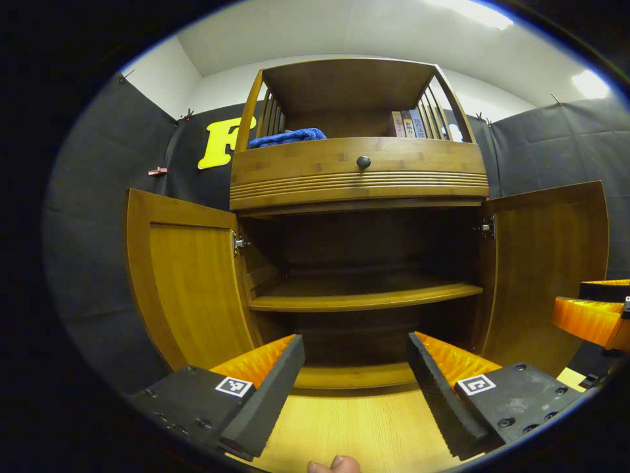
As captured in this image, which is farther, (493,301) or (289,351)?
(493,301)

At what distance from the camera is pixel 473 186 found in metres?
0.348

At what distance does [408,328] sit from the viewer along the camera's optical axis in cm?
71.2

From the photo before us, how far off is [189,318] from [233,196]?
308mm

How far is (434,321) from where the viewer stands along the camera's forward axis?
66.4 cm

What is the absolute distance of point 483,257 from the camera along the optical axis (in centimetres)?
35.9

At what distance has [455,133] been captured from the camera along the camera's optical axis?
34.95 inches

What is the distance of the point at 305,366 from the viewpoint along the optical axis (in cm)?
57.0

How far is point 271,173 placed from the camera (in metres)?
0.431

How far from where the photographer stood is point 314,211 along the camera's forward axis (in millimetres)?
425

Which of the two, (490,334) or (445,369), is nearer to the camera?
(445,369)

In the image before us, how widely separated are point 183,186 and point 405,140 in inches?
40.71

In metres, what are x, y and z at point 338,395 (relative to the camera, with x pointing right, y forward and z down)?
(0.042, 0.464, 0.546)

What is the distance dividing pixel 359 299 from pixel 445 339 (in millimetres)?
439

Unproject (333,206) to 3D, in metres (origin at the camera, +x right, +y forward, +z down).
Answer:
(0.035, 0.416, -0.068)

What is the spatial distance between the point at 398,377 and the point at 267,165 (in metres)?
0.705
